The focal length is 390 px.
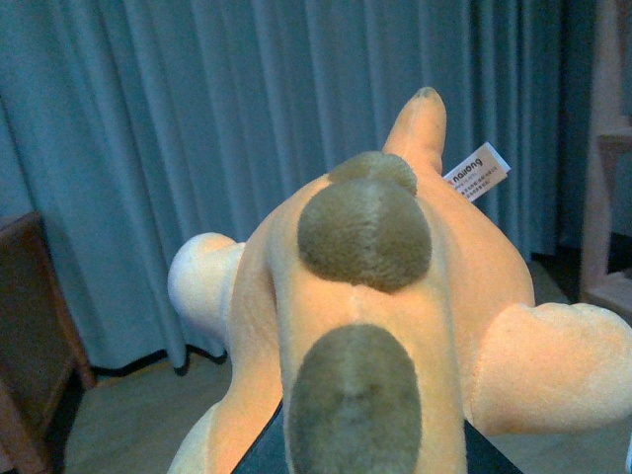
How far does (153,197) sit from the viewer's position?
37.88 inches

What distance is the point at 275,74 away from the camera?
949 mm

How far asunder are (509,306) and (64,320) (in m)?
1.122

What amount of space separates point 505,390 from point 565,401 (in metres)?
0.018

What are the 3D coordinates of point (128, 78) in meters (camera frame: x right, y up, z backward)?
(-0.422, 0.367, -0.877)

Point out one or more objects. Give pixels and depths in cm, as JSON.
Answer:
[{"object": "plush", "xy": [366, 295], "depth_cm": 6.6}]

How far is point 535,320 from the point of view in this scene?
0.431 feet

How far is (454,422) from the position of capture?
6.5 cm

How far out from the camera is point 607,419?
0.119 meters

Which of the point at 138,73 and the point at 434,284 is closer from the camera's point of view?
the point at 434,284

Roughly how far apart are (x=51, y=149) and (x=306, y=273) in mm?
1030

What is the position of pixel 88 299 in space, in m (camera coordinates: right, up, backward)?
(-0.591, -0.151, -1.012)

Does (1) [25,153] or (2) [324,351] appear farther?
(1) [25,153]

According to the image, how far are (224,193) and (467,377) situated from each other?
0.939 m

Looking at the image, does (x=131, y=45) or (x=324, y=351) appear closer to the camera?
(x=324, y=351)

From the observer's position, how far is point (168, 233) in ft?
3.256

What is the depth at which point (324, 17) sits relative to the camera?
3.102 feet

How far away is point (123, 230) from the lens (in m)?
0.990
